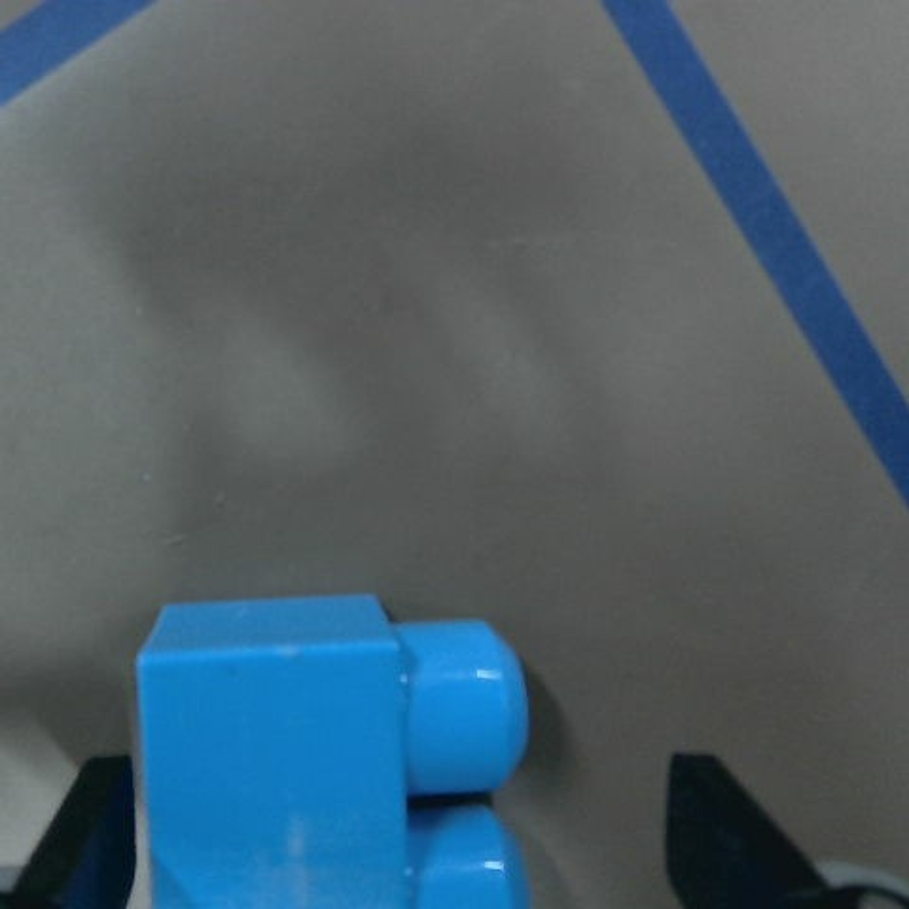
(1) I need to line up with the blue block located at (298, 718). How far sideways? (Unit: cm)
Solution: left 1.8 centimeters
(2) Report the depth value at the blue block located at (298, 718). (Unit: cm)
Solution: 12.4 centimeters
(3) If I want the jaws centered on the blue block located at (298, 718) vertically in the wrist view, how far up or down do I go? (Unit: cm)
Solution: up 2.5 centimeters
